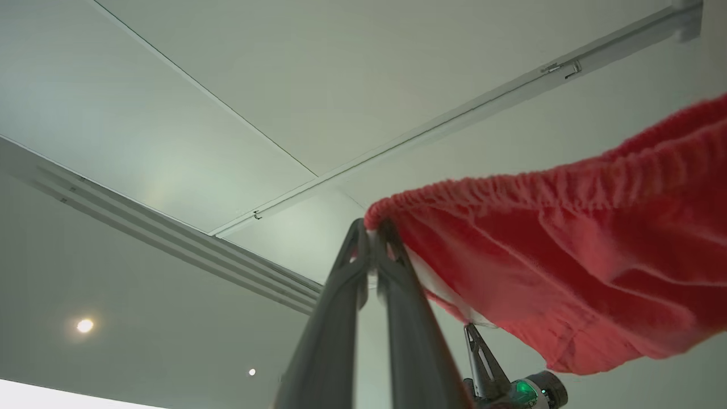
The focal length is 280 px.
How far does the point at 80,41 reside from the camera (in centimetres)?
61.2

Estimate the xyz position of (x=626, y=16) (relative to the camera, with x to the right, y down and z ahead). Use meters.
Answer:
(0.527, -0.373, 0.533)

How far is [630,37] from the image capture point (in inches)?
21.82

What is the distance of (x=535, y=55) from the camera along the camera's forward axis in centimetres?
60.6

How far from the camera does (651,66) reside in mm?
594

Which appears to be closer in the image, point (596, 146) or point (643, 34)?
point (643, 34)

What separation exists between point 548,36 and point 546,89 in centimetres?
12.2

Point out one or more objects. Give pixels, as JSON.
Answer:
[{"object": "gathered waistband", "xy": [564, 188]}]

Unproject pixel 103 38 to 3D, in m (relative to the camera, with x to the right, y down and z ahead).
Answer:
(-0.593, -0.375, 0.609)

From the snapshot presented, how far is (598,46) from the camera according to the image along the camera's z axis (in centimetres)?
57.6

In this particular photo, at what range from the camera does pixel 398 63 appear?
62.6cm

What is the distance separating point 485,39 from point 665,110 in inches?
20.45

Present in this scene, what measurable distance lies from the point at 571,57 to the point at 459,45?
0.818 feet

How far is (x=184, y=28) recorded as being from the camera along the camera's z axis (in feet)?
1.923

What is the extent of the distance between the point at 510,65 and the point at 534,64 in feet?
0.172

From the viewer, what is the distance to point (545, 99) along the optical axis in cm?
67.4
